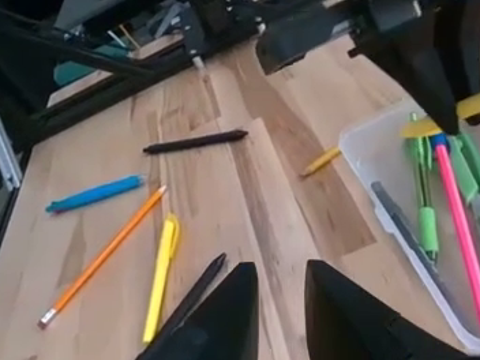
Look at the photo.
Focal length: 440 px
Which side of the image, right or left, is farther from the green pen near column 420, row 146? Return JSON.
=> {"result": "left"}
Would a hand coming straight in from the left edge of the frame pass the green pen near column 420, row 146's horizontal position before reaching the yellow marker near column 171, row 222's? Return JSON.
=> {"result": "no"}
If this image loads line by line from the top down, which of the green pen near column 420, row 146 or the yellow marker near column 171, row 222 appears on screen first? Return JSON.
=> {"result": "the green pen"}
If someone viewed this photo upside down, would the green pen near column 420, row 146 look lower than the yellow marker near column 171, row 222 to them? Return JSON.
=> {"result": "yes"}
